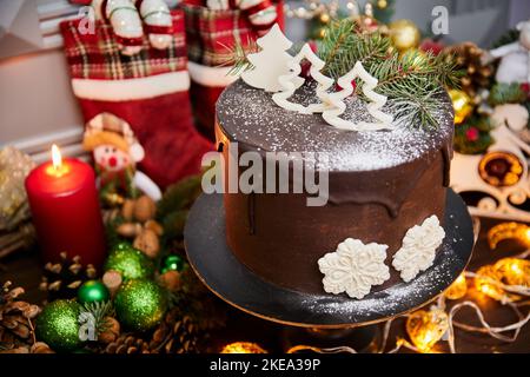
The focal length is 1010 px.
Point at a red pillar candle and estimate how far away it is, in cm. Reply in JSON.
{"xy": [66, 210], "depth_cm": 96.7}
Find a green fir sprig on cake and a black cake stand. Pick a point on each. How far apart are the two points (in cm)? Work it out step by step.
Green fir sprig on cake: at (382, 64), depth: about 85.8 cm
Black cake stand: at (318, 305), depth: about 82.5 cm
Offset across the image: about 21.0 cm
Depth offset = 85.8 - 82.5 = 3.3 cm
Straight-line distance = sqrt(offset across the image^2 + depth offset^2) = sqrt(21.0^2 + 3.3^2) = 21.3 cm
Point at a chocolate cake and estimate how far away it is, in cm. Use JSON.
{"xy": [357, 184], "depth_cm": 78.1}
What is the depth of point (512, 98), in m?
1.029
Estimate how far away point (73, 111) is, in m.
1.095
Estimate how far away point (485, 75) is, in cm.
106.6
